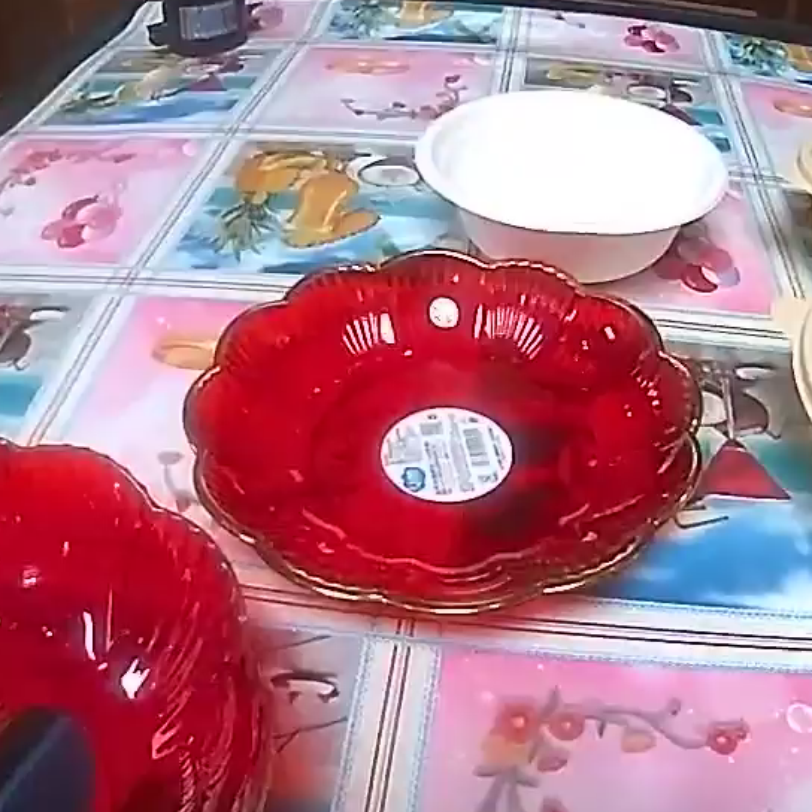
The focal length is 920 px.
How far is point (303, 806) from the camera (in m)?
0.22
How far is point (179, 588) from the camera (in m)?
0.22
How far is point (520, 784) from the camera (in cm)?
22.5
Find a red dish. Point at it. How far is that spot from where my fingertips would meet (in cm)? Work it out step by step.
Where the fingertips would meet: pixel (478, 680), depth: about 13.1 cm
Red dish: pixel (430, 435), depth: about 31.6 cm
Ahead = object depth - fingertip depth = 31.6 - 13.1 = 18.5 cm
Right of the fingertips: about -1.7 cm
Down from the fingertips: about -3.7 cm
Total distance = sqrt(ahead^2 + right^2 + down^2) = sqrt(18.5^2 + (-1.7)^2 + (-3.7)^2) = 18.9 cm
